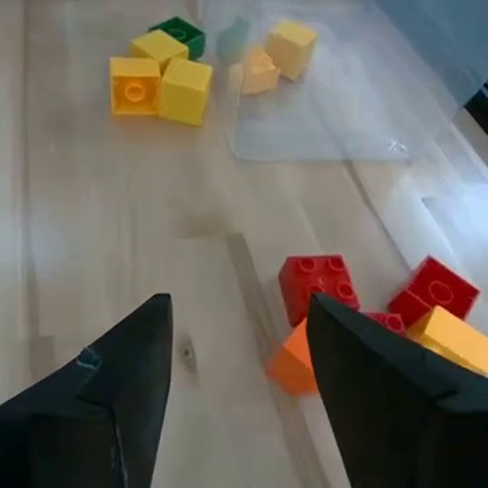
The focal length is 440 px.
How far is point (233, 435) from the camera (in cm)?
19.5
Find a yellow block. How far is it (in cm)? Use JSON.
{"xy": [441, 331], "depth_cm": 20.4}
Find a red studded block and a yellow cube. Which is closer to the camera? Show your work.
Red studded block: pixel (311, 273), depth ≈ 22.4 cm
Yellow cube: pixel (187, 75), depth ≈ 29.5 cm
Compare the depths: 22.4 < 29.5
Answer: red studded block
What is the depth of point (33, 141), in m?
0.28
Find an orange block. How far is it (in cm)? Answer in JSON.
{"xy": [289, 368], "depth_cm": 19.5}
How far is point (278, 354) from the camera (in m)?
0.20
